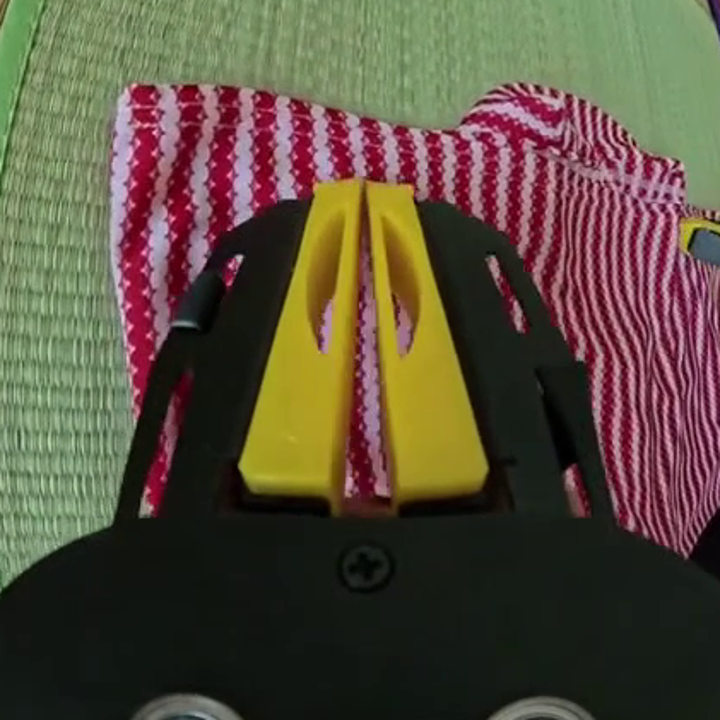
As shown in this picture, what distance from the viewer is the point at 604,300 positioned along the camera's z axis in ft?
1.34

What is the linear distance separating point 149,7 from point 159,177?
97 millimetres

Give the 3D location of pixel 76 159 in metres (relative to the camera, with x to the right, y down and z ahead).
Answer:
(-0.131, -0.082, 0.183)

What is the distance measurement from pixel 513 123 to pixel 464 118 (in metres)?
0.04

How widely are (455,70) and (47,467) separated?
0.36m

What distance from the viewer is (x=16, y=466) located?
0.18m

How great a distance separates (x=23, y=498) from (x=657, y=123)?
733 mm

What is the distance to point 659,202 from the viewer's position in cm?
44.3

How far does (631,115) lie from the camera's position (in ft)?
1.53

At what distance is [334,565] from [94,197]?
0.20 metres

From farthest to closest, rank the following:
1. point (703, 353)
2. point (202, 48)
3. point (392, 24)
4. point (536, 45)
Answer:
point (703, 353)
point (536, 45)
point (392, 24)
point (202, 48)

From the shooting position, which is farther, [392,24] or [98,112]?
[392,24]

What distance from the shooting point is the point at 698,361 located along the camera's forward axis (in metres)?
0.56

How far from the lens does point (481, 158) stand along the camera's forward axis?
0.29 metres

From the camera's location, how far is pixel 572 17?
1.291ft

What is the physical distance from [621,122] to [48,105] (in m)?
0.55

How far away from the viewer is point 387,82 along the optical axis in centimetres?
27.3

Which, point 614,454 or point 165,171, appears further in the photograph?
point 614,454

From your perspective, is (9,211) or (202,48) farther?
(202,48)

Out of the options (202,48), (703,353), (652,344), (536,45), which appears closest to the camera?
(202,48)

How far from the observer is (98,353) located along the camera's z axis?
0.20 metres

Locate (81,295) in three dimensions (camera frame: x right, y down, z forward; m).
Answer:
(-0.124, -0.022, 0.193)

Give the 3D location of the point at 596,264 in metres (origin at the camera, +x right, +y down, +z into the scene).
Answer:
(0.213, -0.076, 0.398)
